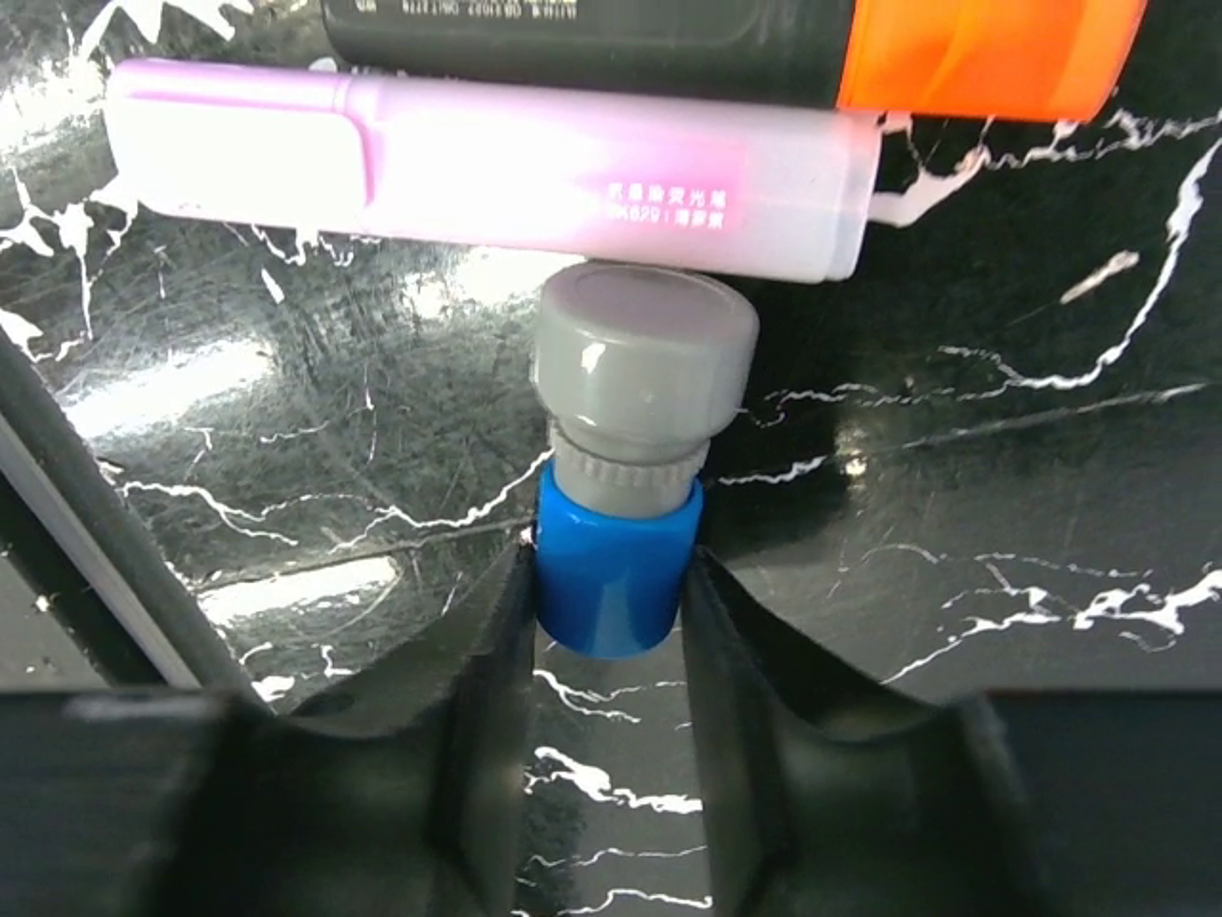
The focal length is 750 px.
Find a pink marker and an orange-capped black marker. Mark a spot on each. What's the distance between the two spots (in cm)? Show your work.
Pink marker: pixel (497, 165), depth ≈ 10.8 cm
Orange-capped black marker: pixel (965, 48), depth ≈ 9.0 cm
Difference in the image plane ≈ 6.0 cm
Depth difference = 10.8 - 9.0 = 1.8 cm
Distance = √(difference in the image plane² + depth difference²) = √(6.0² + 1.8²) = 6.3 cm
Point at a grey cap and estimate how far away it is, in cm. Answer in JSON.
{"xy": [613, 480], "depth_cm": 11.3}
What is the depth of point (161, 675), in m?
0.21
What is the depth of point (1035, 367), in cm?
12.2
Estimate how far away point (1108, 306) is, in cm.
11.6
